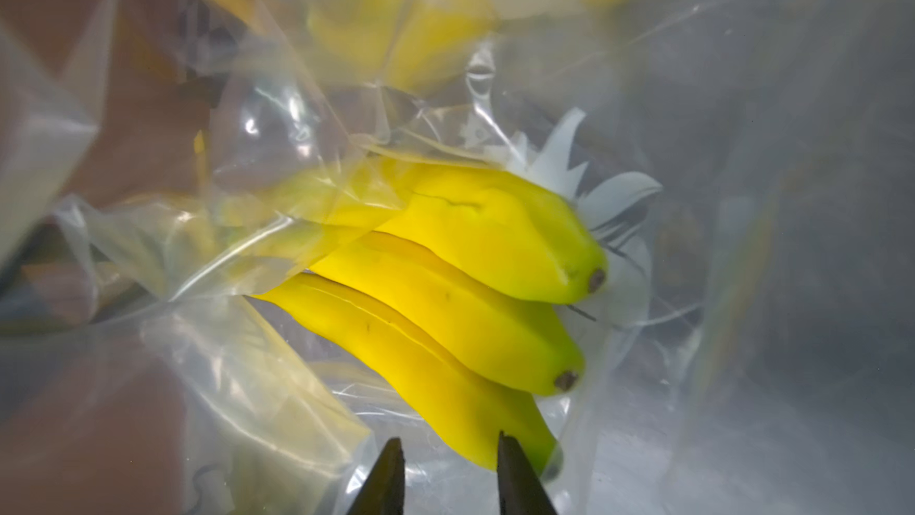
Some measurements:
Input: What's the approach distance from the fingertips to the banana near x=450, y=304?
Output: ~43 mm
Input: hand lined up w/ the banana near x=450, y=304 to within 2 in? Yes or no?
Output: Yes
